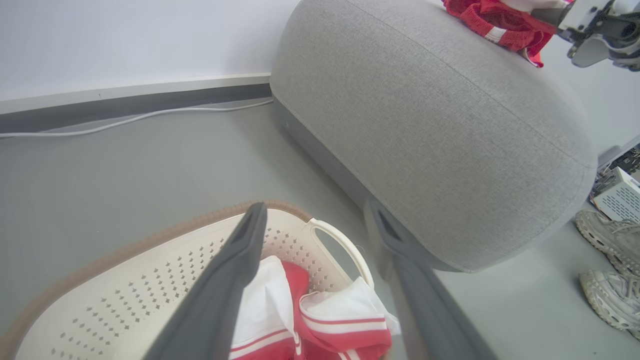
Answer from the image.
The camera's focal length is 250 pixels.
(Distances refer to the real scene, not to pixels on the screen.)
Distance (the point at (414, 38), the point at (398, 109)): 3.9 in
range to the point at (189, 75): 21.1 in
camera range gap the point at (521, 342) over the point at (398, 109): 5.3 in
